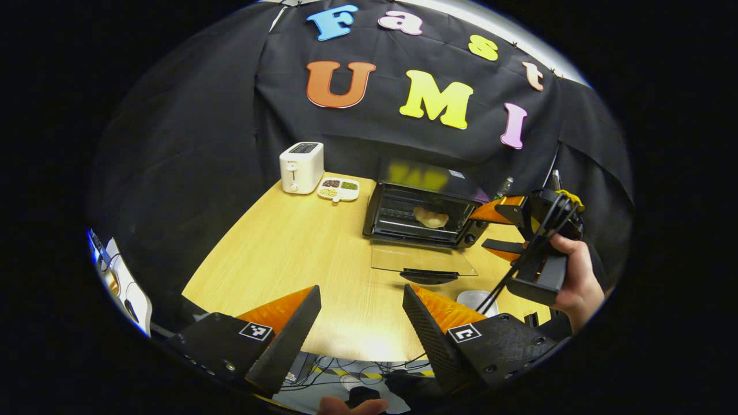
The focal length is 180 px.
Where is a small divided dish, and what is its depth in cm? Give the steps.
Position in the image: (338, 188)
Edge pixels: (318, 187), (359, 192)
Span in pixels = √((359 − 318)² + (192 − 187)²) = 41 px
Physical span ≈ 14.9 cm
Distance = focal length × physical span / span in pixels = 180 × 14.9 / 41 = 65.4 cm
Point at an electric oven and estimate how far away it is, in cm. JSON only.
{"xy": [424, 213], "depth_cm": 48.1}
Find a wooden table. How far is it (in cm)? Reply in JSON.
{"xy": [300, 247], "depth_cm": 43.1}
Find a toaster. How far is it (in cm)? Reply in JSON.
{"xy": [301, 167], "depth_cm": 54.3}
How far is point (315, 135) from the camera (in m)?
0.753
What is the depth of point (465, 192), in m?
0.420
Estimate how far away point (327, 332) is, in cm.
26.6
